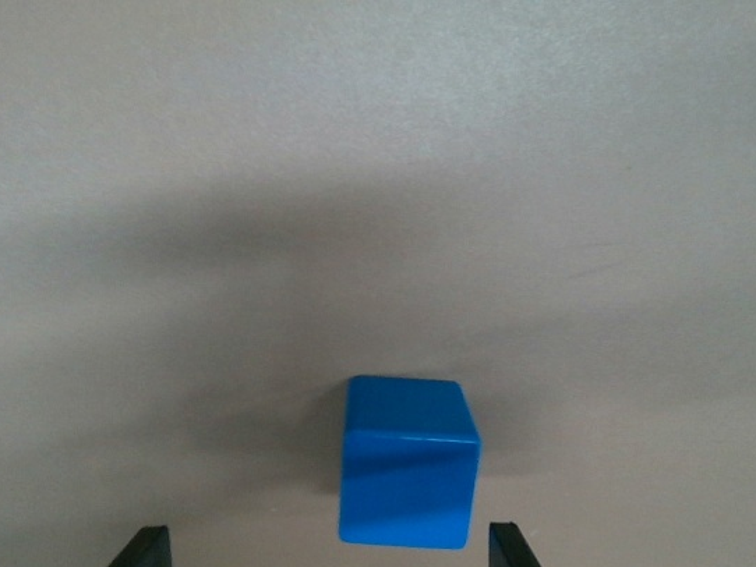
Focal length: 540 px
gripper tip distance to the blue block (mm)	48
